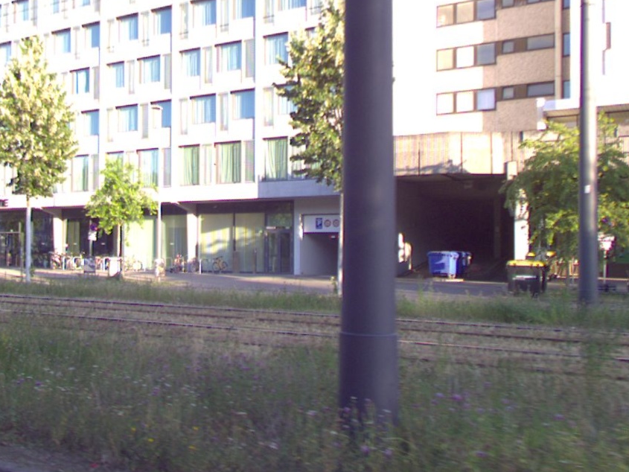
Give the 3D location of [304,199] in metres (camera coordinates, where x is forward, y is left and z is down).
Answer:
(41.26, 0.63, -1.97)

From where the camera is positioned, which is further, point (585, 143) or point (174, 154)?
point (174, 154)

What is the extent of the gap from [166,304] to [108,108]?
32.2 metres

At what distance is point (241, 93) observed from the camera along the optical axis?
42.2 m

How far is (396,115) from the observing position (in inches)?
185

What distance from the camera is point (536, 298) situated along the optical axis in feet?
92.8

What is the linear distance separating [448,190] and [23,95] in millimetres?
29972

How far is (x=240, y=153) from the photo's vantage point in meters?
41.9

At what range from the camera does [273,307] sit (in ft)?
52.0

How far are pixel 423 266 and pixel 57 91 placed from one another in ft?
95.7

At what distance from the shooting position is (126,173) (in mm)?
36591

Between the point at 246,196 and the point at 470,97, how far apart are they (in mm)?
16507

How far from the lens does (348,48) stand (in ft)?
15.6

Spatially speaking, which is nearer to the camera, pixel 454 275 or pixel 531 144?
pixel 531 144

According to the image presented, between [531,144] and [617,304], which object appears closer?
[617,304]

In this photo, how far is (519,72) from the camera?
47472 millimetres

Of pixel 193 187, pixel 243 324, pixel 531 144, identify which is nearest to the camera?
pixel 243 324

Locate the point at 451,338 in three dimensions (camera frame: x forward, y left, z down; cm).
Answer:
(1109, -189, 142)

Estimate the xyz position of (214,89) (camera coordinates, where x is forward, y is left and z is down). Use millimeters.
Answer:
(42512, 5828, -8221)

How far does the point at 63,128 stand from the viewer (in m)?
22.1

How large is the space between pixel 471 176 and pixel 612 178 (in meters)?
13.2

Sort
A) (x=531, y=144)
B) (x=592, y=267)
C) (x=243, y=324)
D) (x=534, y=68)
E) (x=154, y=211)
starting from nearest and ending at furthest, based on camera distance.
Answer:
(x=243, y=324), (x=592, y=267), (x=531, y=144), (x=154, y=211), (x=534, y=68)

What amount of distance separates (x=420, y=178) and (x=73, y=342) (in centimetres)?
3432
